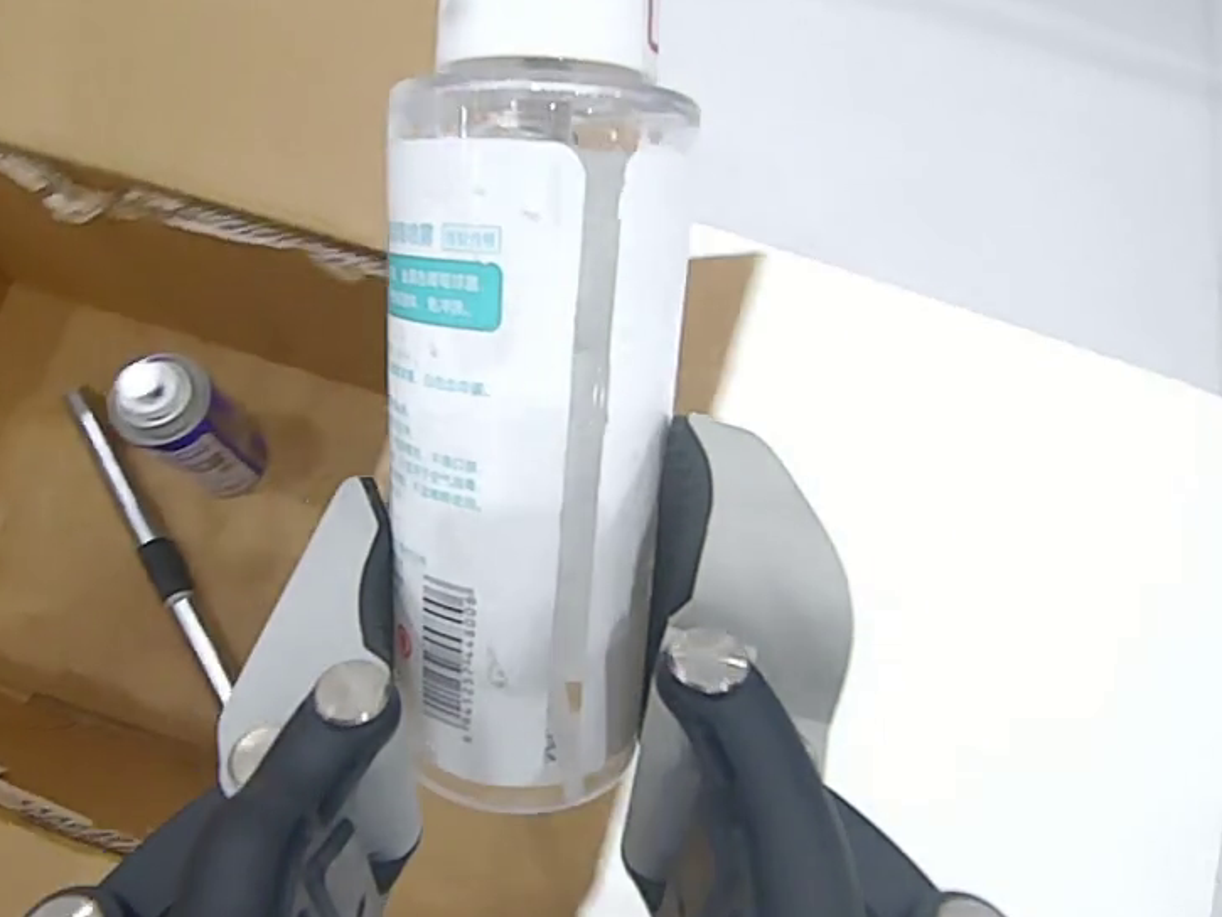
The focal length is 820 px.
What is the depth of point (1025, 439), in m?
0.49
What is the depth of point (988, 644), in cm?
45.3
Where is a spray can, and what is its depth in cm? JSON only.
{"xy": [162, 402], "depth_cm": 35.9}
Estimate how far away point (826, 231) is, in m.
1.24
